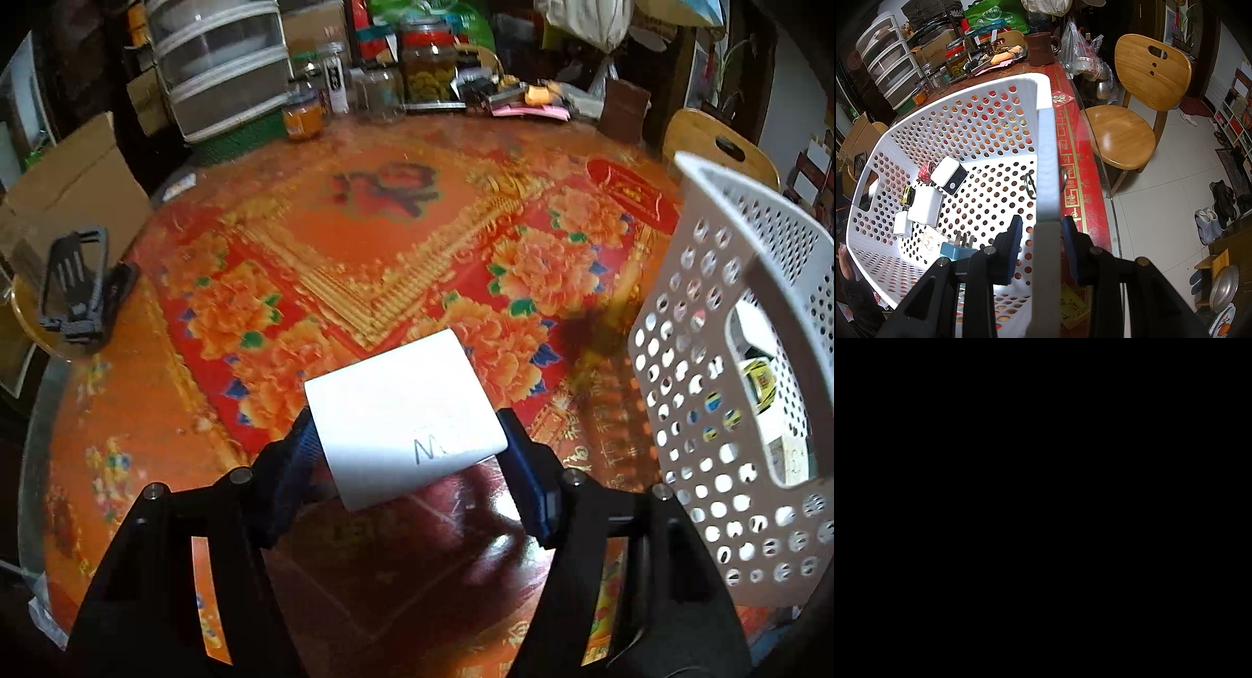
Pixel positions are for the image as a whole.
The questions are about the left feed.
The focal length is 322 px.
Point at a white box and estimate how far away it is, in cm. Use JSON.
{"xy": [401, 411], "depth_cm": 10.1}
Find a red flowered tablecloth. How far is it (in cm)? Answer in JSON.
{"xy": [375, 234], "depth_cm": 26.1}
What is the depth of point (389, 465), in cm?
9.3
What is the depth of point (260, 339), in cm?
20.7
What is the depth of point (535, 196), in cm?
28.4
